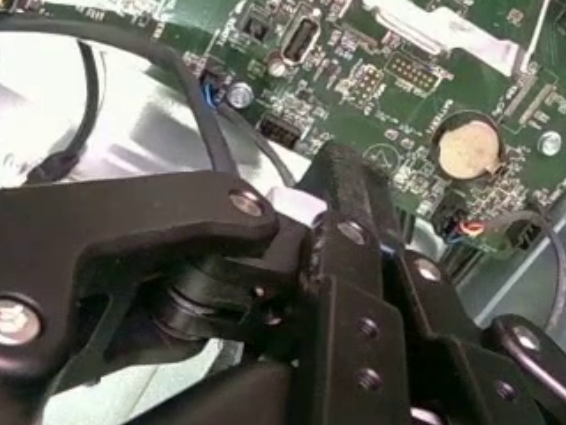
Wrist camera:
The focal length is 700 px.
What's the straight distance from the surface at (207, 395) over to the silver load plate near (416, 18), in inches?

Around 4.4 in.

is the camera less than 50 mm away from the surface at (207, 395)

No

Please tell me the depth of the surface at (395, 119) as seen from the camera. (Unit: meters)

The depth is 0.226 m.

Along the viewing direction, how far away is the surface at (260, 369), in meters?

It's roughly 0.085 m from the lens.

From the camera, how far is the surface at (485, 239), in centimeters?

It's about 24.6 cm away.

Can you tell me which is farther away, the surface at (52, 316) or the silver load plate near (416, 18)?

The silver load plate near (416, 18), by depth.

